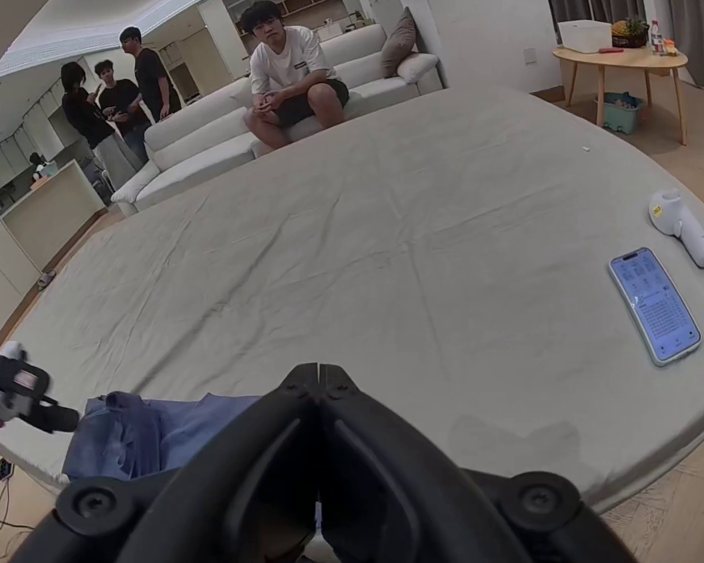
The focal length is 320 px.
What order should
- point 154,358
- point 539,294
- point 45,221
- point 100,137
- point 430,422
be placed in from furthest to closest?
point 45,221 > point 100,137 > point 154,358 > point 539,294 > point 430,422

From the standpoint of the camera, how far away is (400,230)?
20.62 inches

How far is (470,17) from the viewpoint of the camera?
52.56 inches

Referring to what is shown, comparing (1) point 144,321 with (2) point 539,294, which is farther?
(1) point 144,321

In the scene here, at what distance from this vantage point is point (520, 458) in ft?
0.82

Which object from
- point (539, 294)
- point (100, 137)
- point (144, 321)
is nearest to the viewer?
point (539, 294)

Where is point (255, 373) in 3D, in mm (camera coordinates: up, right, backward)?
(-126, -126, -413)

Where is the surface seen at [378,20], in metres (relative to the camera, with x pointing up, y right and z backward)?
(2.863, 0.386, -2.810)

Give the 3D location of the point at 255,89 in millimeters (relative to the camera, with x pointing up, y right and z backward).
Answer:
(1164, -574, -1674)

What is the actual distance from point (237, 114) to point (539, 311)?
2617mm

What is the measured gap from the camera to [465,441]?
0.922 ft

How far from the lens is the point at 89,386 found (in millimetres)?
473

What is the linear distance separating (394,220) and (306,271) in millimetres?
173

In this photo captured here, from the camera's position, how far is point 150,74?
2062 millimetres

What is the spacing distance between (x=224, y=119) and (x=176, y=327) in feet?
7.75

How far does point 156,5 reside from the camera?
11.202 ft

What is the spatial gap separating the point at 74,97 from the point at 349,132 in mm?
2865

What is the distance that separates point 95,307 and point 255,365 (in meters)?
0.62

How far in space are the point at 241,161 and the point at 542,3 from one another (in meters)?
2.26

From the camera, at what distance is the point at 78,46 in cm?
263.6

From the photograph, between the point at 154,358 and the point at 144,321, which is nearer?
the point at 154,358

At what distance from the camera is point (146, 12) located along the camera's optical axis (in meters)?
3.47

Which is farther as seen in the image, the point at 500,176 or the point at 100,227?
the point at 100,227
